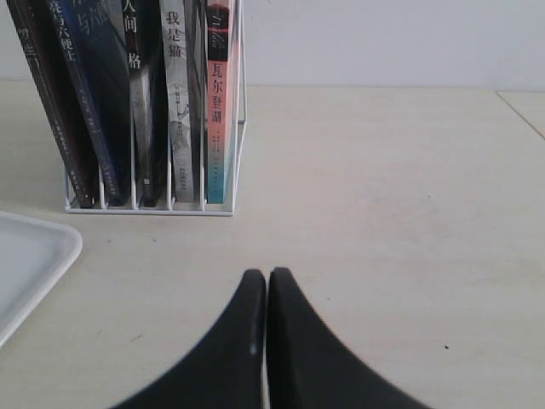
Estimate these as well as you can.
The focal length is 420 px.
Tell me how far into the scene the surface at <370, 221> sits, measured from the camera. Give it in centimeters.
41
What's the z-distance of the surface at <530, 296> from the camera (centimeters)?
34
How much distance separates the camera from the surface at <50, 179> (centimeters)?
45
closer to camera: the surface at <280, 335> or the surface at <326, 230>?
surface at <280, 335>
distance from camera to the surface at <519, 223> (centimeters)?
41
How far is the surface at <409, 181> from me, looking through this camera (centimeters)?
46
